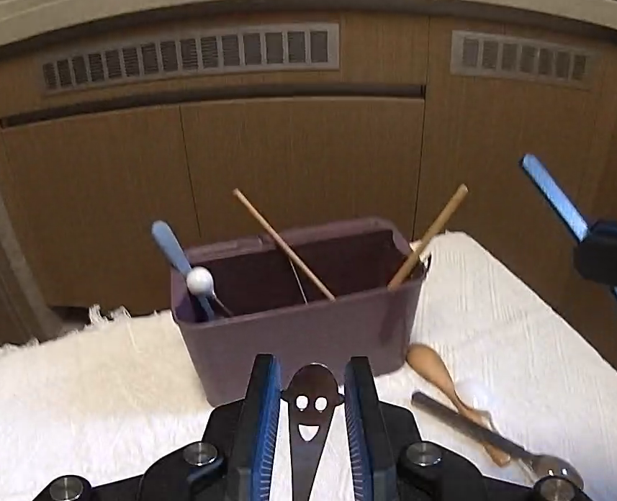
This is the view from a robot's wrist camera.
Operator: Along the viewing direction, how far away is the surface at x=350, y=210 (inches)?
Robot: 34.5 in
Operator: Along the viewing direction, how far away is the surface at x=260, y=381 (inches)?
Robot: 4.2 in
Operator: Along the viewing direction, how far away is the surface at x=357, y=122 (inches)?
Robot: 30.3 in
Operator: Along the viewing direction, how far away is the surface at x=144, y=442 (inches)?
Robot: 12.7 in
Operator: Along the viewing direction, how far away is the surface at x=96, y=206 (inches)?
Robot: 35.1 in
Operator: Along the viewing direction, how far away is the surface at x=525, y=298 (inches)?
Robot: 17.7 in
